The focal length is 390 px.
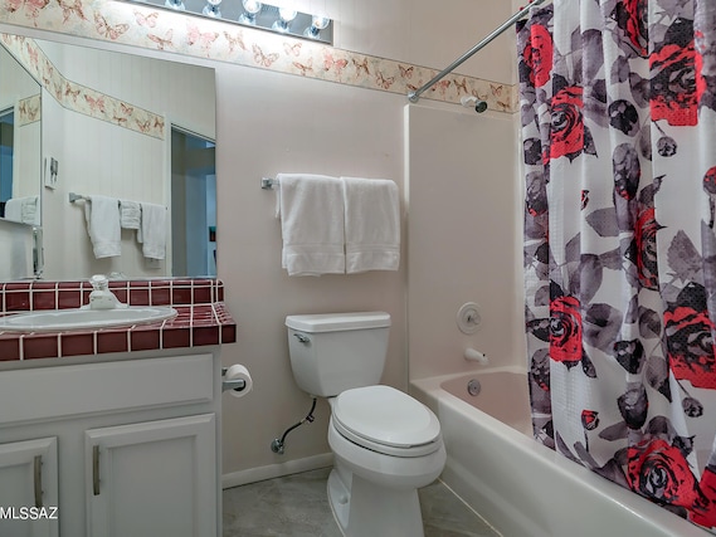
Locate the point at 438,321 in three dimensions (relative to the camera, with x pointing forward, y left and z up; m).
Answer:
(2.07, -0.42, -0.28)

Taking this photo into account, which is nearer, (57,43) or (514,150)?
(57,43)

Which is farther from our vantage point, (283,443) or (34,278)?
(283,443)

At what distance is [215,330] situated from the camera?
1017 mm

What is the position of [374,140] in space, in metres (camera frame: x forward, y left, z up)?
(1.95, -0.08, 0.64)

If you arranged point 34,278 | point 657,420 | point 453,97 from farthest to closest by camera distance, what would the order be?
point 453,97 → point 34,278 → point 657,420

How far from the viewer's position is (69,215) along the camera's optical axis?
1.45 meters

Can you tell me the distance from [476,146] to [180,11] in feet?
5.01

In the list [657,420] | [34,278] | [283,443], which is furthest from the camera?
[283,443]

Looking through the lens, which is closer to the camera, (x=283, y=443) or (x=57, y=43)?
(x=57, y=43)

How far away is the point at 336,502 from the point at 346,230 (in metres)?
1.12

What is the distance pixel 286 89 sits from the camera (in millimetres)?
1779

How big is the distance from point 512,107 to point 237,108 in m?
1.54

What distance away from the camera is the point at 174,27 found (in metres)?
1.60

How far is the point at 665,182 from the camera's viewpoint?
89 cm

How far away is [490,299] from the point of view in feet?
7.26

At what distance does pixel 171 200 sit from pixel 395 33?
1.38 meters

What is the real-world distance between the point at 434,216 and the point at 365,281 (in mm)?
508

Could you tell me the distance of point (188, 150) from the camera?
162cm

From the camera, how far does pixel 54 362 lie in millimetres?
911

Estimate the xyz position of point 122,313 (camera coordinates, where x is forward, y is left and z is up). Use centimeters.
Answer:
(129, 78, -15)

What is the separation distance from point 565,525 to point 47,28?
7.90ft

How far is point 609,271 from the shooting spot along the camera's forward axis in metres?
1.02
